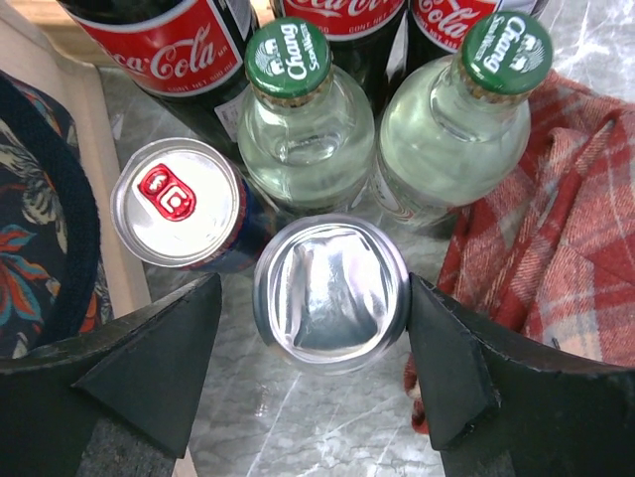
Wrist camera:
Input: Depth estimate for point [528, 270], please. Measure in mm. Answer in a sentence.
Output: The depth of point [528, 270] is 232 millimeters.
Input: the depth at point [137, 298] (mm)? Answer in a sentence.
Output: The camera sees point [137, 298] at a depth of 276 millimeters.
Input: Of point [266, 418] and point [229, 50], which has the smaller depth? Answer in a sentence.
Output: The nearer to the camera, of point [266, 418] and point [229, 50], is point [229, 50].
